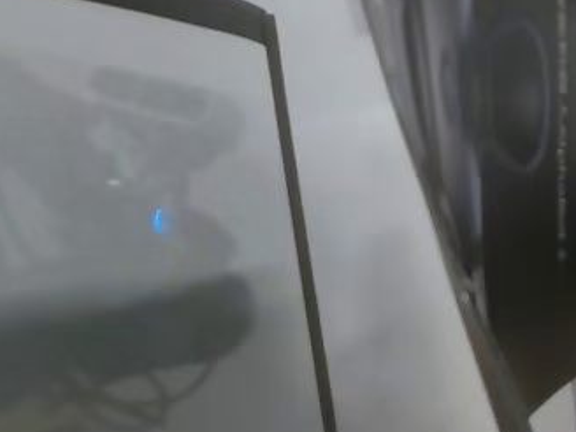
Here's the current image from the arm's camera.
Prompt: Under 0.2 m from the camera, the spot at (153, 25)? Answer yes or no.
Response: no

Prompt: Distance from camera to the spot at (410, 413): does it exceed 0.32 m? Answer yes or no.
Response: yes

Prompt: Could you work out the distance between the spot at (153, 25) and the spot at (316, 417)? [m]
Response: approx 0.186 m

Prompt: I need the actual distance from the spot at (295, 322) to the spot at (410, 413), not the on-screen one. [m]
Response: Roughly 0.163 m in a straight line.

